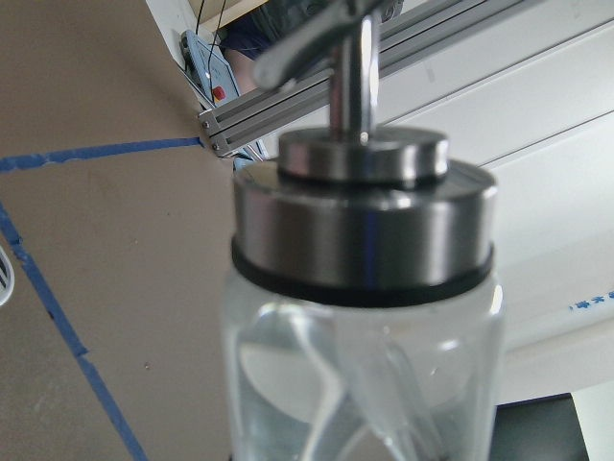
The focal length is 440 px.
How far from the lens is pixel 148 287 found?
0.38 meters

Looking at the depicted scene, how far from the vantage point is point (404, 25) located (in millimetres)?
551

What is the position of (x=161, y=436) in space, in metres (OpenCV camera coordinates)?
(-0.106, 0.150, 0.321)

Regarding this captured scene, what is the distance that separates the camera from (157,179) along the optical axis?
459mm

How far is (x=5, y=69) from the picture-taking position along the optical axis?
0.32m

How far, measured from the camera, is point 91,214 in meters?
0.34

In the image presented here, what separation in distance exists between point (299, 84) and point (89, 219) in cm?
34.3

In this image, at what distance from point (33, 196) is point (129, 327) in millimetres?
115

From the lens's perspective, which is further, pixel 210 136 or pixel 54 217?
pixel 210 136

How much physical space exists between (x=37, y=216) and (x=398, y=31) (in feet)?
1.50

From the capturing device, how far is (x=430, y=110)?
2.41m

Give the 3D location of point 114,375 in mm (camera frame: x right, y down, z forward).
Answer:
(-132, 99, 302)

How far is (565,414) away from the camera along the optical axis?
763 millimetres

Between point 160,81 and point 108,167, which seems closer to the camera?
point 108,167

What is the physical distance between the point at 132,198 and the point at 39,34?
15.5 centimetres

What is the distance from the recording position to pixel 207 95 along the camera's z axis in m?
0.91

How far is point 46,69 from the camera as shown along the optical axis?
361mm

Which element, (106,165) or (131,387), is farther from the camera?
(106,165)

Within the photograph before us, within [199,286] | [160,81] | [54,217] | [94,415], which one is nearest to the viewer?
[94,415]

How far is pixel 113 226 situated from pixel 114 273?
43mm

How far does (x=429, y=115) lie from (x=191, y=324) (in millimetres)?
2255

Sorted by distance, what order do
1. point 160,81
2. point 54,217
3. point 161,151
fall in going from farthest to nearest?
point 160,81, point 161,151, point 54,217

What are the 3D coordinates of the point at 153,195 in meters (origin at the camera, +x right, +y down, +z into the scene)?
(-0.153, -0.033, 0.441)
